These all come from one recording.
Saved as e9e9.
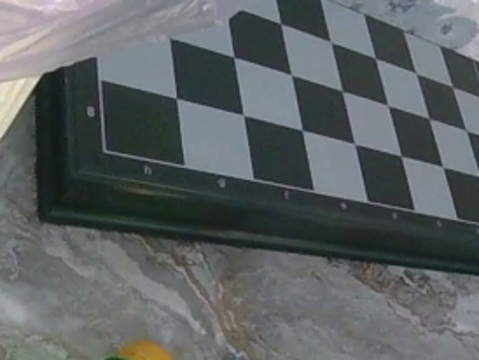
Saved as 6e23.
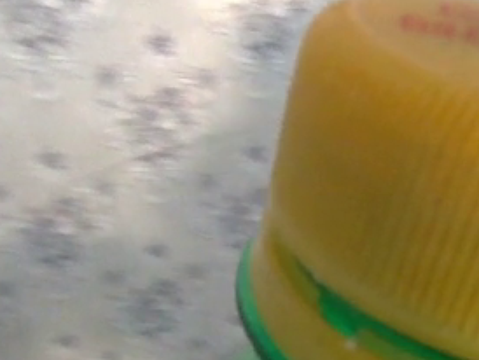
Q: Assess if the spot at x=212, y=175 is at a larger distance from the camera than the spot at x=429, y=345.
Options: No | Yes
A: Yes
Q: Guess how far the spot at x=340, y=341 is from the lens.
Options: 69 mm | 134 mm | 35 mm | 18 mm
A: 69 mm
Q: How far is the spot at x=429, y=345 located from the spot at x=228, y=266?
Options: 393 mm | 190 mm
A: 393 mm
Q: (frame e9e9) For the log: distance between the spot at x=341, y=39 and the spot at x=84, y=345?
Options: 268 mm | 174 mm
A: 268 mm
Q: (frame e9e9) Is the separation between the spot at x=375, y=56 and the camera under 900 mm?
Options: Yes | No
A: Yes
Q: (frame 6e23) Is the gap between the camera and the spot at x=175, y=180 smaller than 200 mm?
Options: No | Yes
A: No
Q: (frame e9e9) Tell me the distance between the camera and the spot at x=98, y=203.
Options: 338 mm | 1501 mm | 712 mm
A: 338 mm
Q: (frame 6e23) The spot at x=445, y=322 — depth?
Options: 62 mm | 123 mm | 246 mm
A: 62 mm
